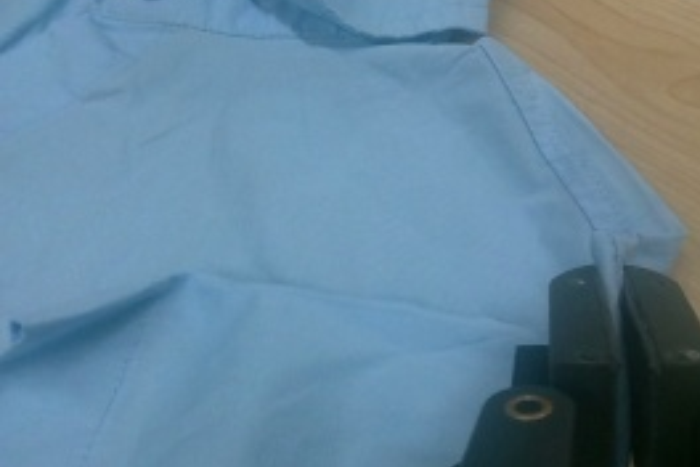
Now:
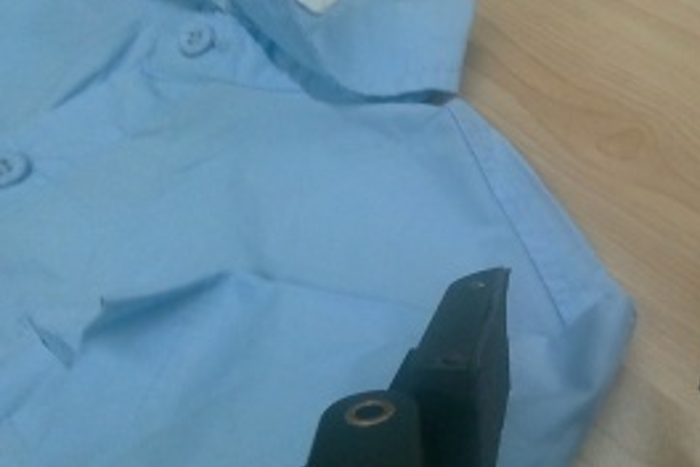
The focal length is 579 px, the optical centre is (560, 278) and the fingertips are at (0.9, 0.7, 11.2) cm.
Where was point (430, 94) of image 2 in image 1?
[455, 33]
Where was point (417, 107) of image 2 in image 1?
[440, 47]
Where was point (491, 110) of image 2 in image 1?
[533, 50]
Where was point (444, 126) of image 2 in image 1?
[475, 68]
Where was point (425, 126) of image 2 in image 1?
[451, 69]
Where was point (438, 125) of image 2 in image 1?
[467, 68]
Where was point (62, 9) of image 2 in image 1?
out of view
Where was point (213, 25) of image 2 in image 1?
out of view
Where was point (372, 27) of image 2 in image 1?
out of view
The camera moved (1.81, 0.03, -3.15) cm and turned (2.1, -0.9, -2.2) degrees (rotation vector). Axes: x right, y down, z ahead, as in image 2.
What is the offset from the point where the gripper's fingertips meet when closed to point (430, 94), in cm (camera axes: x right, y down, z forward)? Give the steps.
Match in image 1: (455, 33)
Lens distortion: small
Without the rotation = (455, 33) rotated by (-2.1, 0.9, 2.2) degrees = (475, 55)
Disparity in x = 475 − 430 = 45 px
Pixels from centre = 475 − 560 = -85 px
Depth = (focal length × move right − pixels from centre × move ahead) ÷ disparity = (579 × 1.81 − (-85) × (-3.15)) ÷ 45 = (1047.99 − 267.75) ÷ 45 = 780.24 ÷ 45 = 17.3 cm
Right of the camera = (x − centre x) × depth ÷ focal length = (430 − 560) × 17.3 ÷ 579 = -3.9 cm
Down from the camera = (y − centre y) × depth ÷ focal length = (94 − 278) × 17.3 ÷ 579 = -5.5 cm
Offset = (right, down, depth) − fingertips = (-3.9, -5.5, 17.3) − (0.9, 0.7, 11.2) = (-4.8, -6.2, 6.1) cm
Is that point where the fingertips would close? no
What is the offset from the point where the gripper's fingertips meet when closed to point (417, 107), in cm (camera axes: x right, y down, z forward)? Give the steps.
Match in image 1: (440, 47)
Lens distortion: small
Without the rotation = (440, 47) rotated by (-2.1, 0.9, 2.2) degrees = (459, 68)
Disparity in x = 459 − 417 = 42 px
Pixels from centre = 459 − 560 = -101 px
Depth = (focal length × move right − pixels from centre × move ahead) ÷ disparity = (579 × 1.81 − (-101) × (-3.15)) ÷ 42 = (1047.99 − 318.15) ÷ 42 = 729.84 ÷ 42 = 17.4 cm
Right of the camera = (x − centre x) × depth ÷ focal length = (417 − 560) × 17.4 ÷ 579 = -4.3 cm
Down from the camera = (y − centre y) × depth ÷ focal length = (107 − 278) × 17.4 ÷ 579 = -5.1 cm
Offset = (right, down, depth) − fingertips = (-4.3, -5.1, 17.4) − (0.9, 0.7, 11.2) = (-5.2, -5.8, 6.2) cm
Is that point where the fingertips would close? no
